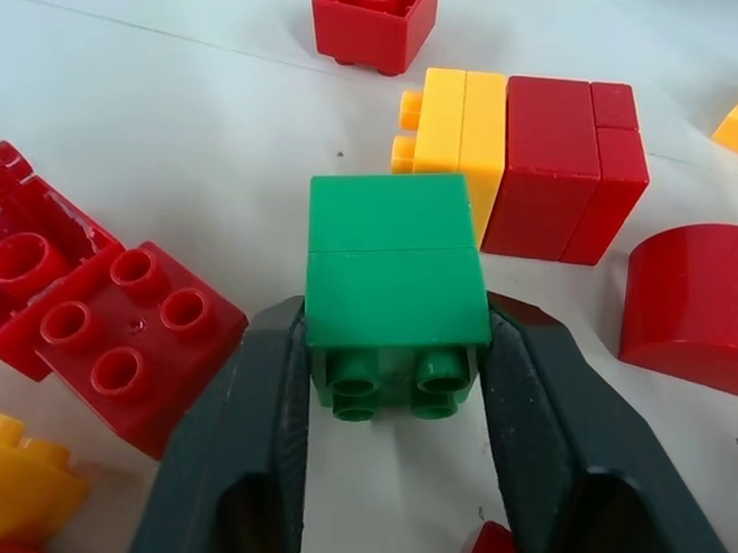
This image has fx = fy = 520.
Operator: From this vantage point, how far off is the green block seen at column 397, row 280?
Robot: 9.1 centimetres
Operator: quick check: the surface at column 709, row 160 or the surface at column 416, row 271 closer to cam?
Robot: the surface at column 416, row 271
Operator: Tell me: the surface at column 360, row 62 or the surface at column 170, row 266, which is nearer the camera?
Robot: the surface at column 170, row 266
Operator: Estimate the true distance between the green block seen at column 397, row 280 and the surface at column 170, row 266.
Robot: 4.8 centimetres
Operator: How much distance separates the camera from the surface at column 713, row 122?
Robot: 17.1 centimetres
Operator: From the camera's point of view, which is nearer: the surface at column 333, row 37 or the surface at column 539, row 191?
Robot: the surface at column 539, row 191
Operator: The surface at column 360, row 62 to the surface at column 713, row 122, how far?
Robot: 12.0 centimetres
